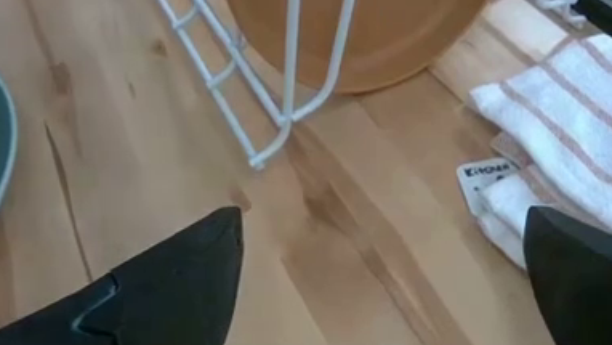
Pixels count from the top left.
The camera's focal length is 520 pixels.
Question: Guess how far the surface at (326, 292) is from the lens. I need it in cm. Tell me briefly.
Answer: In this image, the depth of the surface at (326, 292) is roughly 25.6 cm.

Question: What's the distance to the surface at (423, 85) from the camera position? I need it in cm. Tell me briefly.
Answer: The surface at (423, 85) is at a depth of 32.9 cm.

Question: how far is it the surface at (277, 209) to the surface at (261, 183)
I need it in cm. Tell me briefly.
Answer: The surface at (277, 209) and the surface at (261, 183) sit about 1.9 cm from each other.

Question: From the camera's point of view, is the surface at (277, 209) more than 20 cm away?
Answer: Yes.

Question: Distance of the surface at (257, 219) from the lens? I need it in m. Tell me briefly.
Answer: Measured from the camera, the surface at (257, 219) is 0.284 m away.

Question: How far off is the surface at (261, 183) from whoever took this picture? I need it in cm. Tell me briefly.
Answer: The range from the camera to the surface at (261, 183) is 29.6 cm.

